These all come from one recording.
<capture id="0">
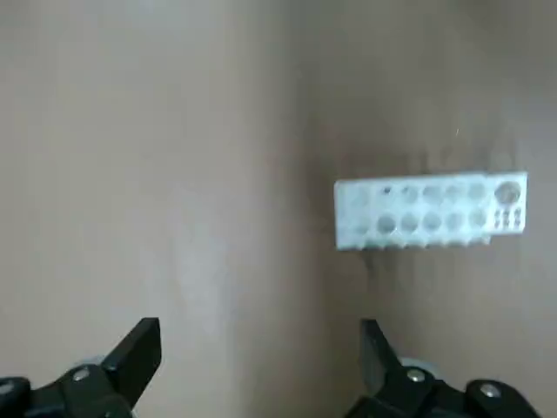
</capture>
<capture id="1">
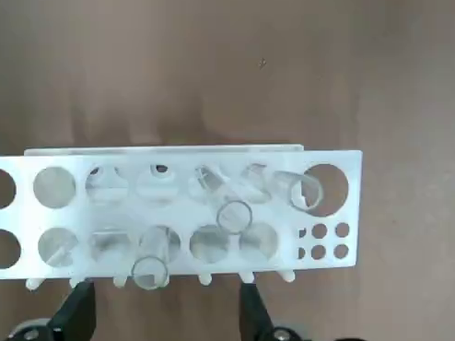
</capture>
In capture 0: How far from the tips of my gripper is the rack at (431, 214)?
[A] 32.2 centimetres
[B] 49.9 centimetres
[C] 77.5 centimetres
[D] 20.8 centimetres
A
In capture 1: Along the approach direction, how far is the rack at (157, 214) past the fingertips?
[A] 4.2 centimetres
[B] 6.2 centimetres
A
